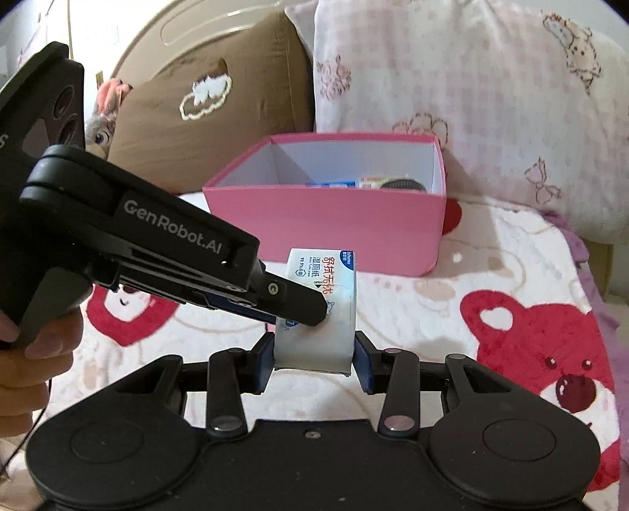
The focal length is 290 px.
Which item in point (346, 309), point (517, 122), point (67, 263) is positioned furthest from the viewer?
point (517, 122)

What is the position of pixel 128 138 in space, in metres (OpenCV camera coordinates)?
(-0.479, -0.350, 0.599)

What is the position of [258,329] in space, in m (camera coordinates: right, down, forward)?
(-0.057, 0.062, 0.309)

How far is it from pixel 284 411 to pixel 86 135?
3.081 ft

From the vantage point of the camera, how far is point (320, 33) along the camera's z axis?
37.5cm

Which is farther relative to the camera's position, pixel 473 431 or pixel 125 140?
pixel 125 140

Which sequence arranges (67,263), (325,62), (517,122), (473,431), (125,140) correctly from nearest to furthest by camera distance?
(473,431)
(67,263)
(517,122)
(325,62)
(125,140)

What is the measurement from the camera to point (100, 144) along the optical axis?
66.6cm

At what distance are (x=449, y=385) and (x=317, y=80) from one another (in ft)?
1.697

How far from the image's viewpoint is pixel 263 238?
365 millimetres

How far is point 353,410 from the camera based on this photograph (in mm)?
223

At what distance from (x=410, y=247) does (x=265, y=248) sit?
0.182m

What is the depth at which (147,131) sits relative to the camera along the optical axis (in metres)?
0.572

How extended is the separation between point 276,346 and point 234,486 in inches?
3.76

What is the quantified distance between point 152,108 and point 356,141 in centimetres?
52.4

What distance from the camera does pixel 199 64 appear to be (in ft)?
1.624

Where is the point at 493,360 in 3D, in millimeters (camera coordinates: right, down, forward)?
(167, 81, 223)

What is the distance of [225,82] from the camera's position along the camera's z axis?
0.461 meters

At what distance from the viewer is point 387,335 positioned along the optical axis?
27.7 centimetres

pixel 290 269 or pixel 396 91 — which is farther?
pixel 396 91

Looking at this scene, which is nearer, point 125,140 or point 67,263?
point 67,263

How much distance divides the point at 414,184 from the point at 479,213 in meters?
0.134

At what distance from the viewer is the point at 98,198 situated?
0.064 meters
